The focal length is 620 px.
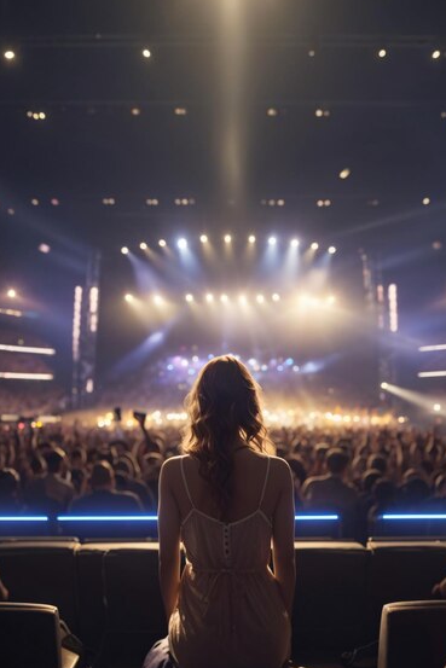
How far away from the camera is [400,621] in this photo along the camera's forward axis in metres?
2.62

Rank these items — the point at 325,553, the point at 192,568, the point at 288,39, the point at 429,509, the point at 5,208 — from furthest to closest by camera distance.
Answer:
the point at 5,208, the point at 288,39, the point at 429,509, the point at 325,553, the point at 192,568

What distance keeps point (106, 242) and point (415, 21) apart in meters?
14.9

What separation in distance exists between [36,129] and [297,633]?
1398 centimetres

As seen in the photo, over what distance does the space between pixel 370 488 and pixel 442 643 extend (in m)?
3.31

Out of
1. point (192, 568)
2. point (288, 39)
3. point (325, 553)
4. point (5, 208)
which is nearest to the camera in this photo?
point (192, 568)

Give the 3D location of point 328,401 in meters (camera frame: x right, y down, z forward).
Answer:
(4.81, 3.09, 28.43)

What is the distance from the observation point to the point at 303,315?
29096 mm

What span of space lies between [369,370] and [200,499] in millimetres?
26694

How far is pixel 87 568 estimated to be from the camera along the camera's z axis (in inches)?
122

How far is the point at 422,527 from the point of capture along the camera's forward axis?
4.29 m

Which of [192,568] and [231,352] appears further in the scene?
[231,352]

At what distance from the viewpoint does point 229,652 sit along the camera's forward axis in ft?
7.51

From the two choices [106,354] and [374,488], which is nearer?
[374,488]

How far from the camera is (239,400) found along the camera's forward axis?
8.13 feet

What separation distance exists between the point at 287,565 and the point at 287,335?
27158 mm

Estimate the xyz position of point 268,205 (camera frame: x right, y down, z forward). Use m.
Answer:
(1.46, -4.07, 19.58)

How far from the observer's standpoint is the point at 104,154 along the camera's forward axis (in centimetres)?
1578

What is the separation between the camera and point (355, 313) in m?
28.0

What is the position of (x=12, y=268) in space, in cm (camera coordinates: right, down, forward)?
(-858, -267, 2529)

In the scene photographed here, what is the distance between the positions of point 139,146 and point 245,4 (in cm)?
606

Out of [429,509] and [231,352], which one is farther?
[231,352]

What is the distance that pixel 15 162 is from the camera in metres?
15.8
